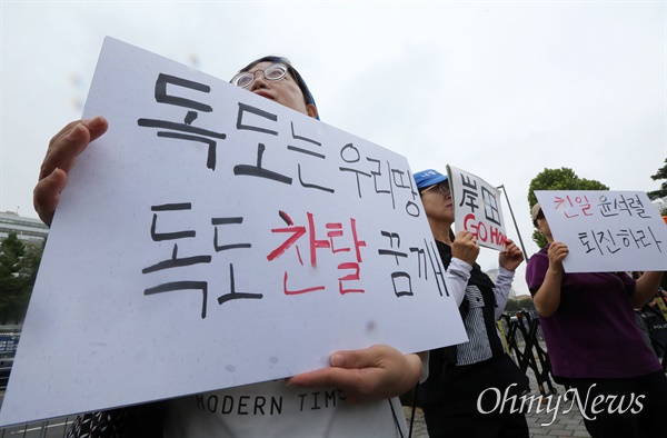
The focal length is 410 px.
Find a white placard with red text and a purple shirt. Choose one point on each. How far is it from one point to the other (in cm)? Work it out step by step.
White placard with red text: at (477, 208), depth ≈ 151.6 cm
Purple shirt: at (593, 325), depth ≈ 153.7 cm
Gap in the image plane ≈ 61.9 cm
Depth gap = 153.7 - 151.6 = 2.1 cm
Distance = √(gap in the image plane² + depth gap²) = √(61.9² + 2.1²) = 61.9 cm
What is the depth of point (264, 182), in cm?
80.9
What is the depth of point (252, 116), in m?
0.865
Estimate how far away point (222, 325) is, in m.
0.682
